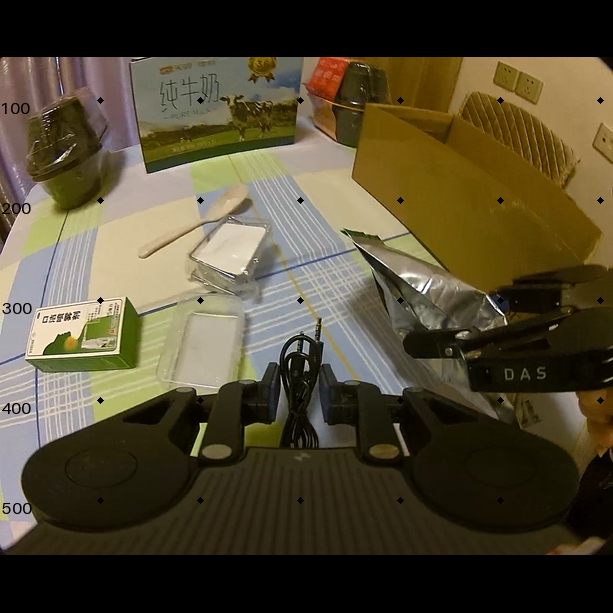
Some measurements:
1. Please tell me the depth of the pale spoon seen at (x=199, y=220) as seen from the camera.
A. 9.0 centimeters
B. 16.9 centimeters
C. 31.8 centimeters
C. 31.8 centimeters
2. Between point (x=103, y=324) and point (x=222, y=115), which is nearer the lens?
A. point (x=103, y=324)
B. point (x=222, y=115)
A. point (x=103, y=324)
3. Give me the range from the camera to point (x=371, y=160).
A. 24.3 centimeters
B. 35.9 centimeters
B. 35.9 centimeters
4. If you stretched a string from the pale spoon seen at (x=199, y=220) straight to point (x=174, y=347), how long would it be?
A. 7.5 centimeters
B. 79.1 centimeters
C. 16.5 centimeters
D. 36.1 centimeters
C. 16.5 centimeters
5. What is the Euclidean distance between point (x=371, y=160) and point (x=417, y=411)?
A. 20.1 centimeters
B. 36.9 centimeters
B. 36.9 centimeters
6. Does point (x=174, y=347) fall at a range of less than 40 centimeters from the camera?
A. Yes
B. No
A. Yes
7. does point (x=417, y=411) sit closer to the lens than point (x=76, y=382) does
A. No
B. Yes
B. Yes
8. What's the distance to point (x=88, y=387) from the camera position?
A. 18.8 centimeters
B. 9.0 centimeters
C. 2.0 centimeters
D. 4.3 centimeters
A. 18.8 centimeters
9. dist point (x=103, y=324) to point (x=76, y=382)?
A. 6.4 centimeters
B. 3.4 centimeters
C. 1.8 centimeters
A. 6.4 centimeters
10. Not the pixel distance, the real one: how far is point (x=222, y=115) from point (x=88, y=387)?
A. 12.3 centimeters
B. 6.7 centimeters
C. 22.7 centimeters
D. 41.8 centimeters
D. 41.8 centimeters
